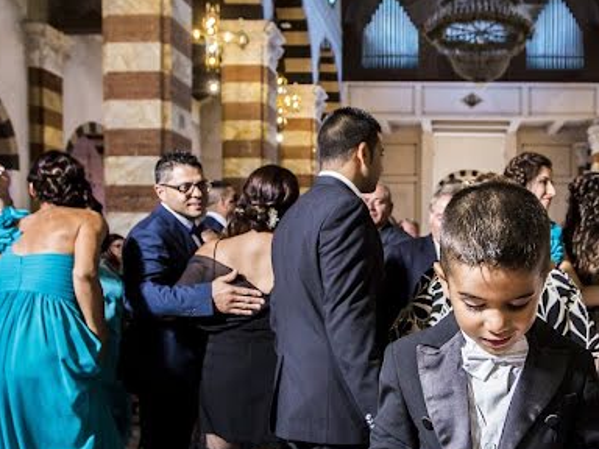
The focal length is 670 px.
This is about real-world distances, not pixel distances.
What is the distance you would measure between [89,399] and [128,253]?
2.09 feet

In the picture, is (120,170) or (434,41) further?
(434,41)

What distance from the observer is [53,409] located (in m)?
2.57

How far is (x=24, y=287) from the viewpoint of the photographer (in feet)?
8.55

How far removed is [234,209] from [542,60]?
1542cm

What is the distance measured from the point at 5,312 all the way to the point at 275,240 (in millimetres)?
1005

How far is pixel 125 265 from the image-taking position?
119 inches

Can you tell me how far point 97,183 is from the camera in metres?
16.8

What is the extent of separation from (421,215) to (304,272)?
55.8 ft

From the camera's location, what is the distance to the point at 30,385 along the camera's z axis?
2546 mm

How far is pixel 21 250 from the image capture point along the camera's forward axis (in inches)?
104

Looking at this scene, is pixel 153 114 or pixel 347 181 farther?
pixel 153 114

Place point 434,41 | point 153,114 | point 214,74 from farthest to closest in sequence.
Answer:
point 214,74, point 434,41, point 153,114

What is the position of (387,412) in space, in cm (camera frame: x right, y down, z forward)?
(19, 39, 141)

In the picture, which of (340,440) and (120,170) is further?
(120,170)

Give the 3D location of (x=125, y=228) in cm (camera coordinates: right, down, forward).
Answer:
(-138, 2, 605)

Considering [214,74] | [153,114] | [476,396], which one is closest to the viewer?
[476,396]

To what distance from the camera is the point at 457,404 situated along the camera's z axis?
129cm

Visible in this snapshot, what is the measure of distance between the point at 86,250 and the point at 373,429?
1.47m

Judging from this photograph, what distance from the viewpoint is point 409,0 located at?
16784mm

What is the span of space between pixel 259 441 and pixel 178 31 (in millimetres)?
4532

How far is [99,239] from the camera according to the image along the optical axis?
263 cm

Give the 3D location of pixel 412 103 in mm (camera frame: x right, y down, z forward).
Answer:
(2912, -3106, 16791)
